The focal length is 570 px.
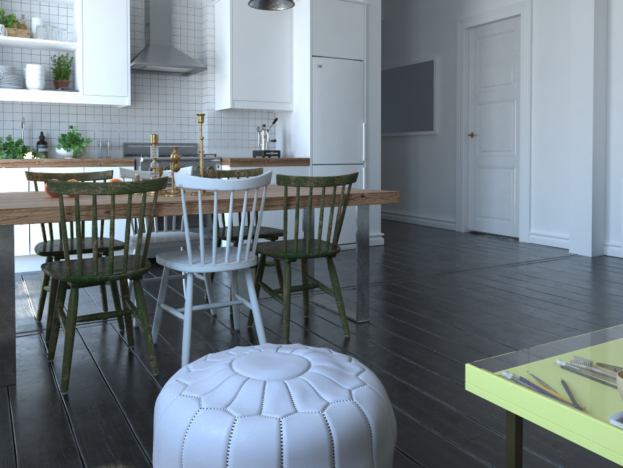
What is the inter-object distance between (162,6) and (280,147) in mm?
1727

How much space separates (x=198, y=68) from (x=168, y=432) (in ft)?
13.3

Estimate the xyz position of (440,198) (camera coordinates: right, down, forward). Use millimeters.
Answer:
(1578, -440, 7006)

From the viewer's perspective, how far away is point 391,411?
1.50m

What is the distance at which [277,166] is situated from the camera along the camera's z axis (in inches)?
199

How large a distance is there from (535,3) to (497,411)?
478 centimetres

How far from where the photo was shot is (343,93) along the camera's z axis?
5260mm

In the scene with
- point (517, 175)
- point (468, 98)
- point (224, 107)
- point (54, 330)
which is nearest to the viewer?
point (54, 330)

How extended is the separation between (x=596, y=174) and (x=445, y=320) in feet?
8.98

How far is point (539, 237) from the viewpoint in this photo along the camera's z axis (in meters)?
5.80

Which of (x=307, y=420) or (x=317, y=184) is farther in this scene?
(x=317, y=184)

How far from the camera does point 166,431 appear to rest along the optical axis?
135 centimetres

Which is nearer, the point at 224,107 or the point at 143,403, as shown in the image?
the point at 143,403

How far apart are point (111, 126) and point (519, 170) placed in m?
4.11

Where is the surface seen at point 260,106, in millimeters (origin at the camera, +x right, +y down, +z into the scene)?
(-475, -1183, 5230)

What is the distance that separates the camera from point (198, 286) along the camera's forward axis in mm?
4026

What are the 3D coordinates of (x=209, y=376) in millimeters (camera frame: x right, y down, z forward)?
(-255, 351, 1475)

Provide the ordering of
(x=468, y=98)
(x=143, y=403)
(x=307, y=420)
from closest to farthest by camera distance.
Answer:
(x=307, y=420), (x=143, y=403), (x=468, y=98)

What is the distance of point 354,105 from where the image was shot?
17.5 feet

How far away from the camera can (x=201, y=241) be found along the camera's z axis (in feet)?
8.11

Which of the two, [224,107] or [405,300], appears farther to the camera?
[224,107]

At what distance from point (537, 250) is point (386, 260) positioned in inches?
61.9

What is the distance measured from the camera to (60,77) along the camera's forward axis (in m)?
4.73
